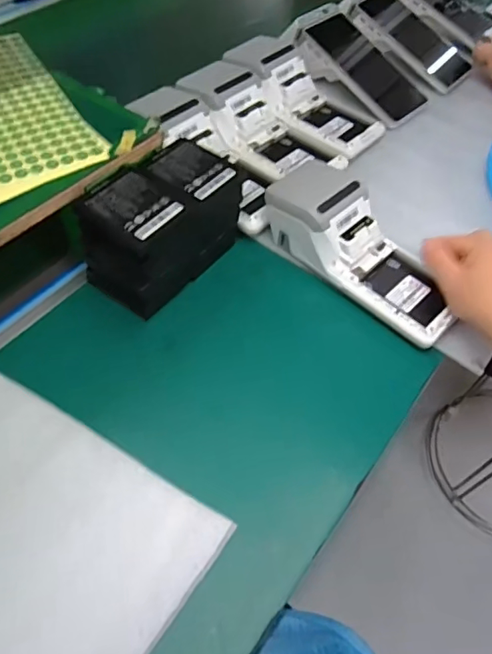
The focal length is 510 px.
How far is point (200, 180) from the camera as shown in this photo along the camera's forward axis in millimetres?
433

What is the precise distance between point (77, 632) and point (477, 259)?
40.0 centimetres

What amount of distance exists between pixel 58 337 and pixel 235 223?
192 mm

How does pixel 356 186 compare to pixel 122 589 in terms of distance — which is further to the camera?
pixel 356 186

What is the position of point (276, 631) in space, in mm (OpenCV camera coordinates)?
(27, 269, 451)

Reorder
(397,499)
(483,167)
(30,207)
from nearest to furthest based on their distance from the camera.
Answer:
(30,207) < (483,167) < (397,499)

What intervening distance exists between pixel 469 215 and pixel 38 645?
0.542 metres

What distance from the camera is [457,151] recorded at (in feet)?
2.040

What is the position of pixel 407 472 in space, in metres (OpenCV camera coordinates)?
(0.358, 0.324, 1.135)

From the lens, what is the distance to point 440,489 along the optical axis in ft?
3.712

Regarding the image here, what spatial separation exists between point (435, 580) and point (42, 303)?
968 millimetres

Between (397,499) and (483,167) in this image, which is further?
(397,499)

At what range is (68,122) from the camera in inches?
16.93

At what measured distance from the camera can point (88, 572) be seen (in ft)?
1.106

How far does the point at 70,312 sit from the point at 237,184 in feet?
0.617

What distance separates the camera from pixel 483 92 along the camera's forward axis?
694mm

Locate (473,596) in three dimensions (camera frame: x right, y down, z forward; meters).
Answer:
(0.451, 0.537, 1.019)

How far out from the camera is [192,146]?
45.5 centimetres

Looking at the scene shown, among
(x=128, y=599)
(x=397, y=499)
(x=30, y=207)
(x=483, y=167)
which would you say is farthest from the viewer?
(x=397, y=499)

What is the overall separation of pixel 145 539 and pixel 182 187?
27.4 cm

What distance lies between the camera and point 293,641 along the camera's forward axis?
437 millimetres

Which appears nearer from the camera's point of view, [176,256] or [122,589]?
[122,589]

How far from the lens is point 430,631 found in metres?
0.990
